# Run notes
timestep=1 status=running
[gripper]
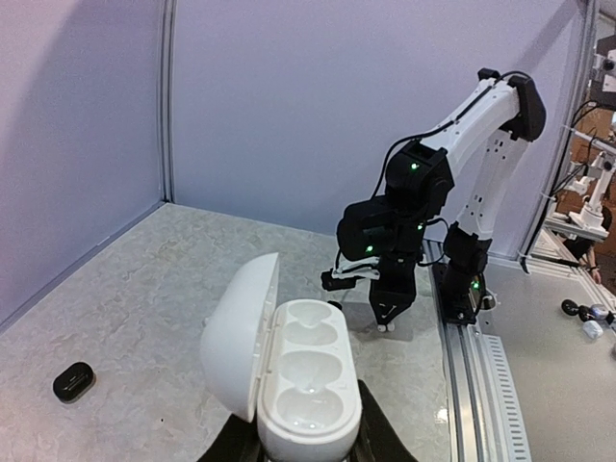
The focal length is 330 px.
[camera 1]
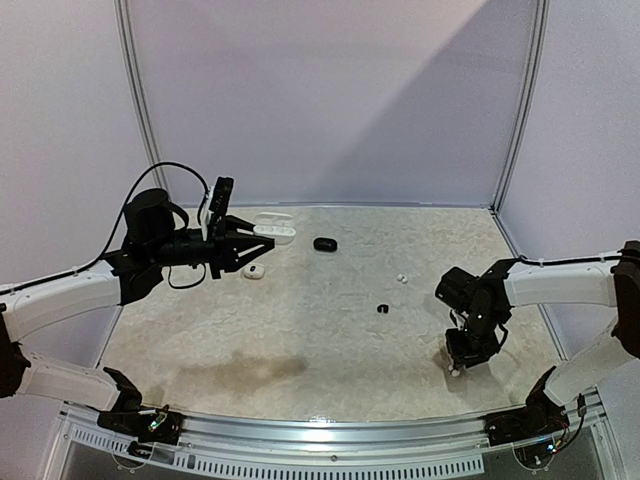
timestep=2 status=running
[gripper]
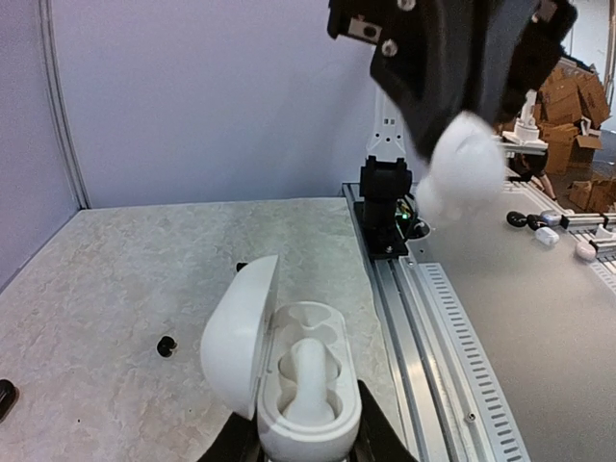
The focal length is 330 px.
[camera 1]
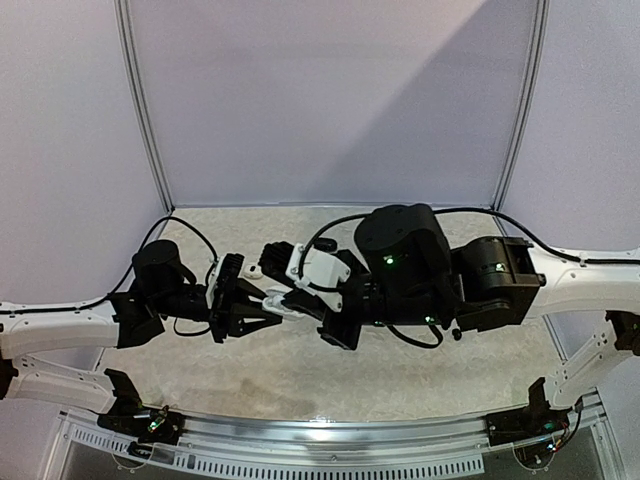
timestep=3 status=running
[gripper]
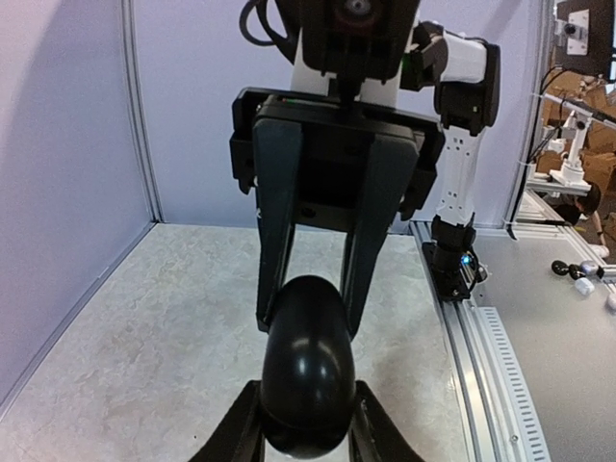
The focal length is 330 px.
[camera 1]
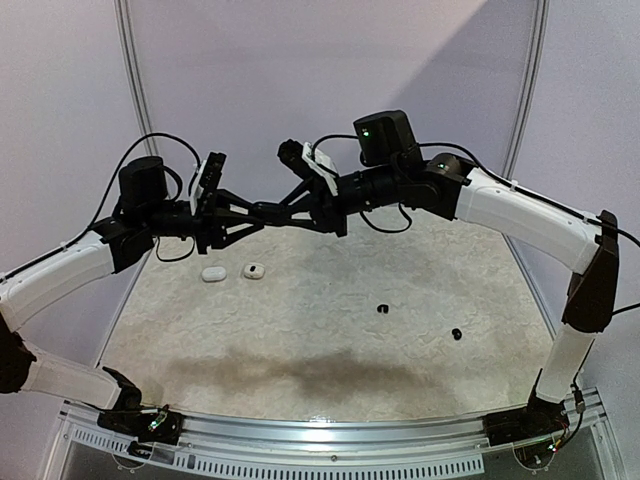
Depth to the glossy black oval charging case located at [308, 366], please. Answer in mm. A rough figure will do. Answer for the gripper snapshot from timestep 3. 74 mm
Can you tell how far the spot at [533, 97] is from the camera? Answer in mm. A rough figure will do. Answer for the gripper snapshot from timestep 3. 632 mm
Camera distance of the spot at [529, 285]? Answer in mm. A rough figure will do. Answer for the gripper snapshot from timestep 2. 450 mm
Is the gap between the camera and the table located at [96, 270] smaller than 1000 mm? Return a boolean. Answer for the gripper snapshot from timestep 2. true
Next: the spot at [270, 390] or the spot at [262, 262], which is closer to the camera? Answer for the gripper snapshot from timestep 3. the spot at [270, 390]
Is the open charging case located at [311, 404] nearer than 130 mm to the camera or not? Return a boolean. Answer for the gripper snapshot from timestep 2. true
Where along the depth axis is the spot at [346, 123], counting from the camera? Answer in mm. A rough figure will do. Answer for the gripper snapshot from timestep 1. 734 mm
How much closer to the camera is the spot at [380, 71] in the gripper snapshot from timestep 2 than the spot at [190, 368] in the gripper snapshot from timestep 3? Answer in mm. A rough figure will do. 349 mm
